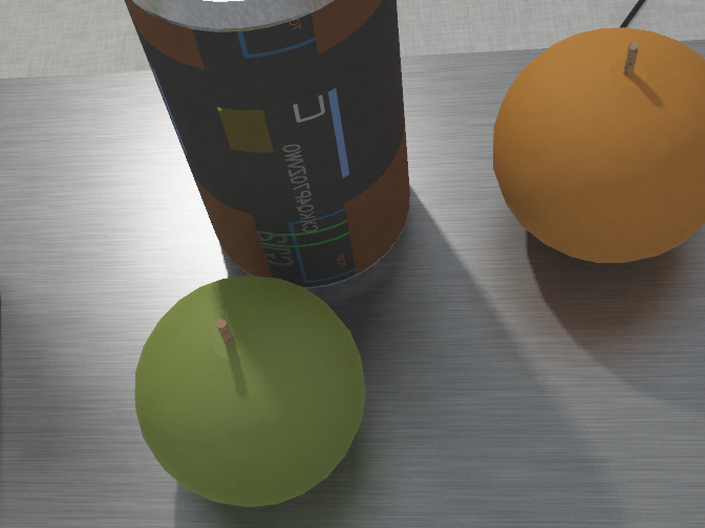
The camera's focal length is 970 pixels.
From where the picture was taken, pixel 112,299 is about 31.5 cm away.
The camera is separated from pixel 226,220 by 28.5 cm.
The camera is separated from pixel 685,440 by 27.4 cm.
